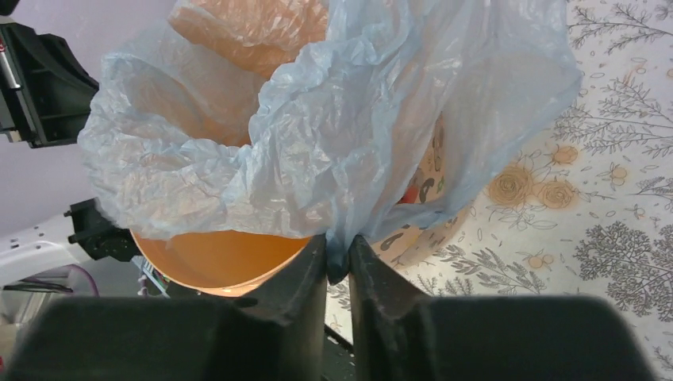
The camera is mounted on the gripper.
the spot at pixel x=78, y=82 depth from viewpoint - 30 centimetres
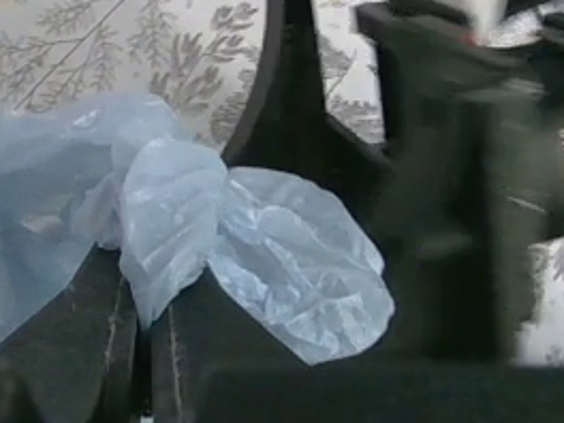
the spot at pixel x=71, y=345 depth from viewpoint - 9 centimetres
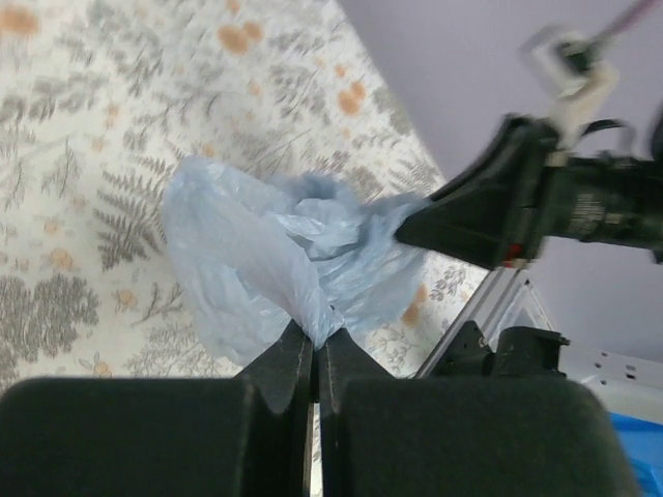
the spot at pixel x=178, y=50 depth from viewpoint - 48 centimetres
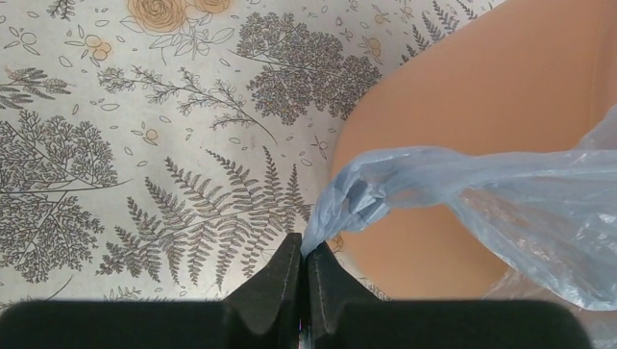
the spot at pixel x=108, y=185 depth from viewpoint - 28 centimetres
